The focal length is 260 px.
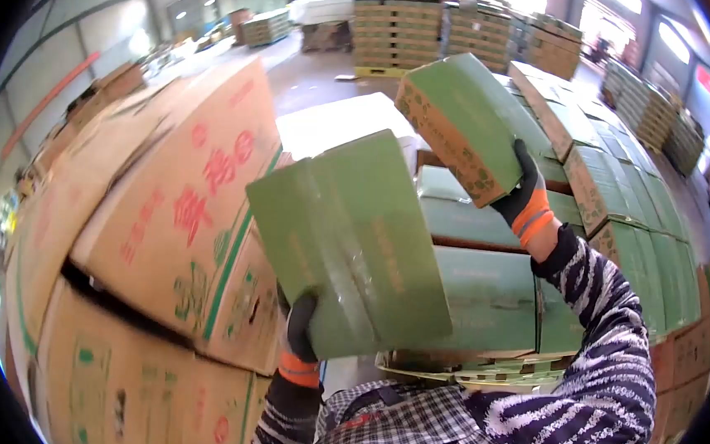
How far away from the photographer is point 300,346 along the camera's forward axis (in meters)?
0.30

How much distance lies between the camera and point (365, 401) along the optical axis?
44.5 centimetres

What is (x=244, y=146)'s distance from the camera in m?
0.52

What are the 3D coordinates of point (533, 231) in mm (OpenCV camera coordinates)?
(253, 15, 298)

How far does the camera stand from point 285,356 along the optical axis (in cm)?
30.5

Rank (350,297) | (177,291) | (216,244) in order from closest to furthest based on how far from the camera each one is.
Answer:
(350,297) < (177,291) < (216,244)

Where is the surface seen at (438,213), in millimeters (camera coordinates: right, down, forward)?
(172, -18, 504)

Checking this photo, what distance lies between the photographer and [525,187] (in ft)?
1.07

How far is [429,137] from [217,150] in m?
0.39

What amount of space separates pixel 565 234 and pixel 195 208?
577mm

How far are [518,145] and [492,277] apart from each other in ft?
0.78

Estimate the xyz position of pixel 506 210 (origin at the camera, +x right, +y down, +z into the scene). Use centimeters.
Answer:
(25.5, -1.8, 37.5)

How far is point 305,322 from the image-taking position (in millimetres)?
300

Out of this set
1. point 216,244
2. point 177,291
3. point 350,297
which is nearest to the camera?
point 350,297

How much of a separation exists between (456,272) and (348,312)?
223mm

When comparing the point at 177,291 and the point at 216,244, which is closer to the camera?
the point at 177,291

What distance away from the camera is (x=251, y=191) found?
288mm

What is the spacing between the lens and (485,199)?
14.79 inches

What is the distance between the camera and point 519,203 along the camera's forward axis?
335mm

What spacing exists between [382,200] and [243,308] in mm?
468

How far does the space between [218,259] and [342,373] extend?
3.629 ft

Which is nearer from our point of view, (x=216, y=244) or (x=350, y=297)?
(x=350, y=297)
